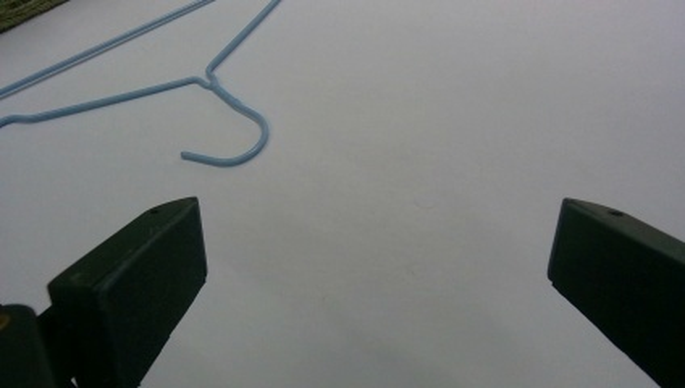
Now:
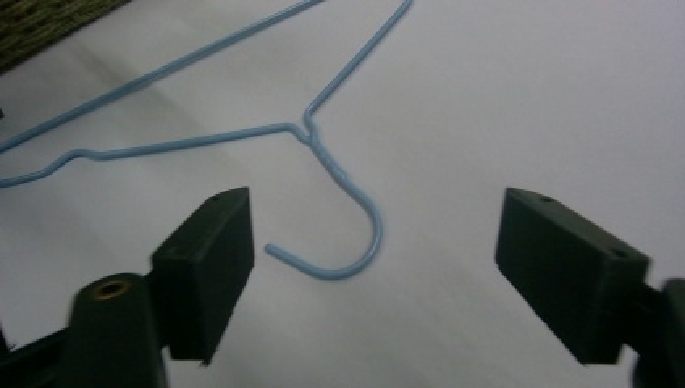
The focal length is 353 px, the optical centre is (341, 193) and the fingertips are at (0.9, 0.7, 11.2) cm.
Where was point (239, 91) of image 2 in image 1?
[153, 61]
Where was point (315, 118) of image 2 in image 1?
[215, 72]
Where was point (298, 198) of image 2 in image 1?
[204, 123]
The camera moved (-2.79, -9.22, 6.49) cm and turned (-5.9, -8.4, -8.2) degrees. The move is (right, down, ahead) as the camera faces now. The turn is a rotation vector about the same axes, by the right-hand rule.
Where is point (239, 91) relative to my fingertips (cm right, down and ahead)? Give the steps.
In image 1: (153, 61)
Lens distortion: small
With the camera's turn undone = (153, 61) rotated by (5.9, 8.4, 8.2) degrees = (230, 6)
Parallax in y = 6 - 91 = -85 px
Pixels from centre = 6 - 193 = -187 px
Depth = (focal length * move down - pixels from centre * move ahead) / parallax = (353 * (-9.22) - (-187) * 6.49) / (-85) = (-3254.66 - (-1213.63)) / (-85) = -2041.03 / (-85) = 24.0 cm
Right of the camera = (x - centre x) * depth / focal length = (239 - 341) * 24.0 / 353 = -6.9 cm
Down from the camera = (y - centre y) * depth / focal length = (91 - 193) * 24.0 / 353 = -6.9 cm
Offset = (right, down, depth) - fingertips = (-6.9, -6.9, 24.0) - (0.9, 0.7, 11.2) = (-7.8, -7.6, 12.8) cm
Between the fingers? no
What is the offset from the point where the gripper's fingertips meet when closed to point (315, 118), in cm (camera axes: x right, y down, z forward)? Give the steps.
In image 1: (215, 72)
Lens distortion: small
With the camera's turn undone = (215, 72) rotated by (5.9, 8.4, 8.2) degrees = (287, 22)
Parallax in y = 22 - 118 = -96 px
Pixels from centre = 22 - 193 = -171 px
Depth = (focal length * move down - pixels from centre * move ahead) / parallax = (353 * (-9.22) - (-171) * 6.49) / (-96) = (-3254.66 - (-1109.79)) / (-96) = -2144.87 / (-96) = 22.3 cm
Right of the camera = (x - centre x) * depth / focal length = (315 - 341) * 22.3 / 353 = -1.6 cm
Down from the camera = (y - centre y) * depth / focal length = (118 - 193) * 22.3 / 353 = -4.7 cm
Offset = (right, down, depth) - fingertips = (-1.6, -4.7, 22.3) - (0.9, 0.7, 11.2) = (-2.5, -5.4, 11.1) cm
Between the fingers? no
